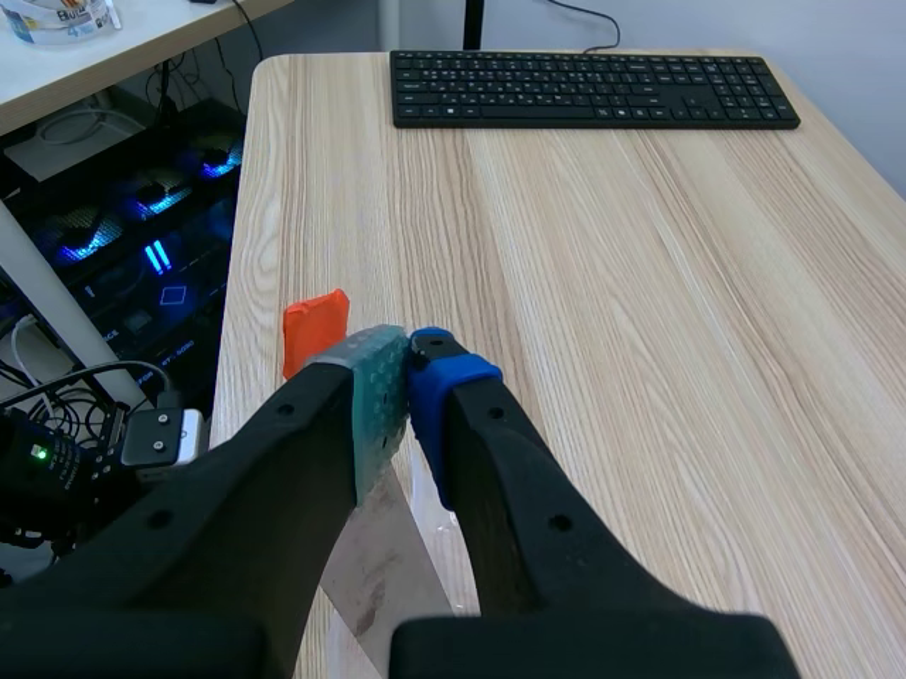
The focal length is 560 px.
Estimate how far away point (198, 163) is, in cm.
84.9
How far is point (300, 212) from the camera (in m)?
0.447
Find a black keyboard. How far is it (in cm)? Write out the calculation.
Pixel: (442, 88)
Edge pixels: (392, 88), (783, 93)
Size in pixels = sqrt((783 - 392)^2 + (93 - 88)^2) = 391 px
Physical size: about 40.5 cm
Distance from the camera = focal length * physical size / size in pixels = 560 * 40.5 / 391 = 58.0 cm
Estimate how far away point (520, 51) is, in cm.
58.5
